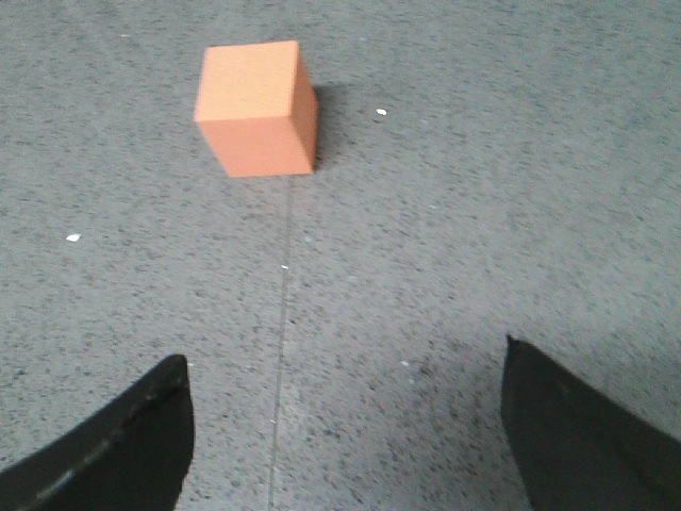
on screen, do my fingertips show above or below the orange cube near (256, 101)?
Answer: below
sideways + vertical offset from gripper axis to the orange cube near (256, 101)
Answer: 2.1in left and 1.6in up
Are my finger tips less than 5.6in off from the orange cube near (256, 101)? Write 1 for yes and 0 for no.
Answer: 0
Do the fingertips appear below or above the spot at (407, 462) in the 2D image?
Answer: above
